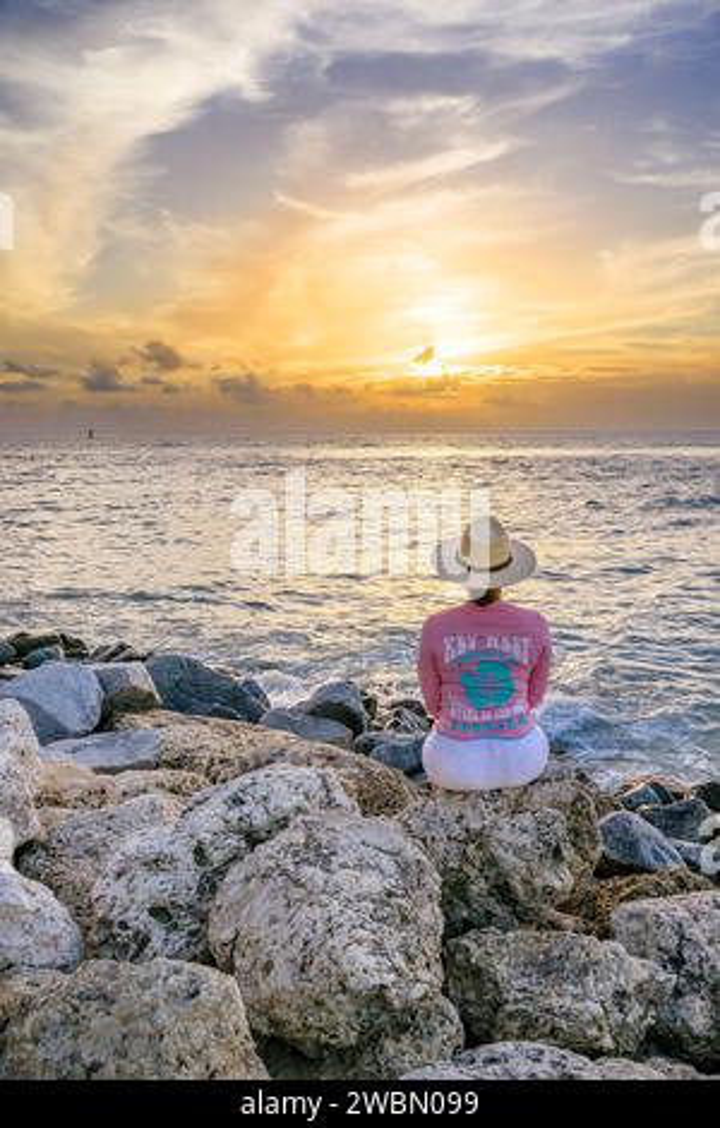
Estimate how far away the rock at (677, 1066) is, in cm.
382.3
